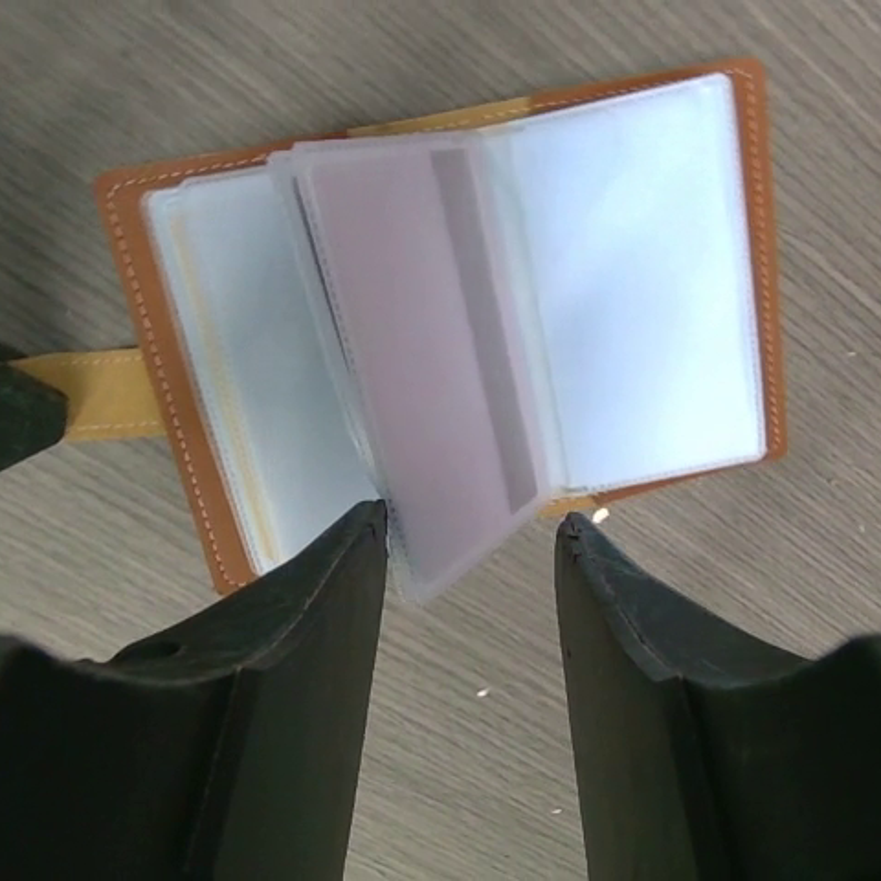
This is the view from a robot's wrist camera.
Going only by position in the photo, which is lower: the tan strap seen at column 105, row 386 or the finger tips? In the photo, the finger tips appear lower than the tan strap seen at column 105, row 386.
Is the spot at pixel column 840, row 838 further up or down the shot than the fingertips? The spot at pixel column 840, row 838 is further down in the shot.
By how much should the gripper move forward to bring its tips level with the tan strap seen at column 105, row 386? 3.8 centimeters ahead.
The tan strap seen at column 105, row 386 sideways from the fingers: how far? Around 8.8 centimeters to the left.
